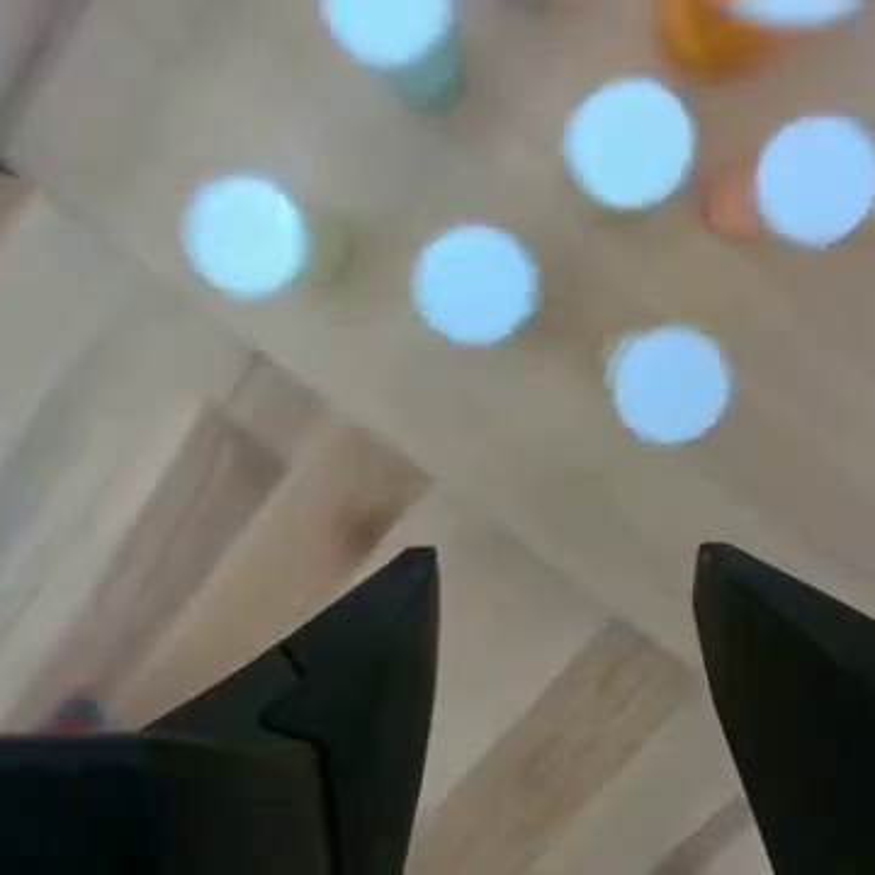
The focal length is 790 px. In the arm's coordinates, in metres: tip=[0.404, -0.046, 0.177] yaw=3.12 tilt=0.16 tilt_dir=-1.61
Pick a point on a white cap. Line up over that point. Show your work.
White cap: pixel (628, 137)
Where the gripper would land: (527, 425)
Gap right in the image: about 0.019 m
Gap up in the image: about 0.072 m
Image right, in the arm's axes = (cos(yaw), sin(yaw)) = (cos(3.12), sin(3.12)) = (-1.000, 0.022)
Image up, in the arm's axes = (-sin(yaw), cos(yaw)) = (-0.022, -1.000)
Move = gap right * image right + gap up * image up = 0.019 * (-1.000, 0.022) + 0.072 * (-0.022, -1.000) = (-0.021, -0.072) m
Goal = tip + move = (0.404, -0.046) + (-0.021, -0.072) = (0.383, -0.118) m
Length of the move = sqrt((-0.021)^2 + (-0.072)^2) = 0.075 m
Lined up before moving (within 0.02 m)? 0.075 >= 0.02, so no
